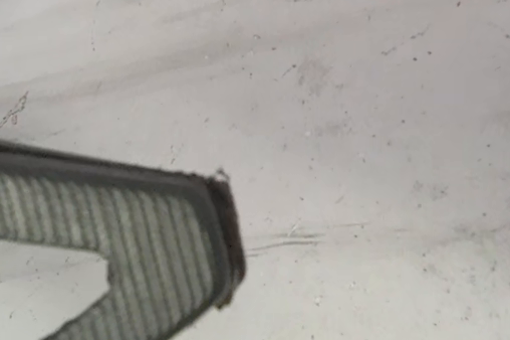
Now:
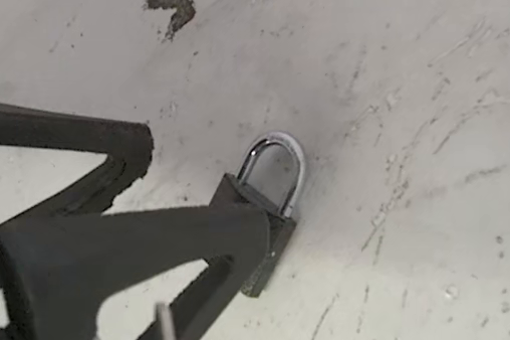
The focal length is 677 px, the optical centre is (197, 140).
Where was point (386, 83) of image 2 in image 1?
out of view
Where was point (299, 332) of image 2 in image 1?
out of view
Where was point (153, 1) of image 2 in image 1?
out of view
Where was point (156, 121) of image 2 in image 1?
out of view
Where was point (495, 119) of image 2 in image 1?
out of view
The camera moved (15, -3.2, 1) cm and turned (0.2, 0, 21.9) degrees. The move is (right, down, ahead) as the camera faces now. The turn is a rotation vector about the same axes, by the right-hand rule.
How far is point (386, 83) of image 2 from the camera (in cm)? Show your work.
Same point in image 1: out of view, so can't triangulate
Depth by eye ≈ 21.8 cm
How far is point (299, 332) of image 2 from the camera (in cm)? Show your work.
Same point in image 1: out of view, so can't triangulate
Depth by eye ≈ 22.2 cm
